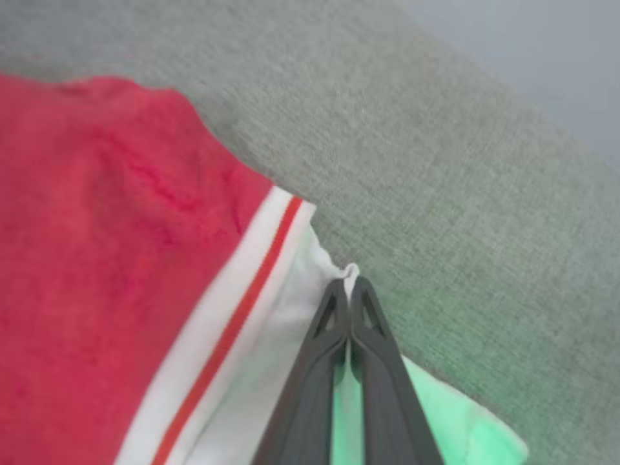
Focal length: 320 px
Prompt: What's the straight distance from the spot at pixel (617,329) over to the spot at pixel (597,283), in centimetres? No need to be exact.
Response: About 2 centimetres.

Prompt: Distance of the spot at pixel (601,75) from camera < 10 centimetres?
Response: No.

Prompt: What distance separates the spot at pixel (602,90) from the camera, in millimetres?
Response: About 213 millimetres.

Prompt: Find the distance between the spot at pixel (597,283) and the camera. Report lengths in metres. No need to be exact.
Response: About 0.10 metres.

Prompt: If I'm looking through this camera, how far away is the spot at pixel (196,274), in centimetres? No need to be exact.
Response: About 10 centimetres.

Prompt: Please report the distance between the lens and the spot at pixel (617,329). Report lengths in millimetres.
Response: About 99 millimetres.

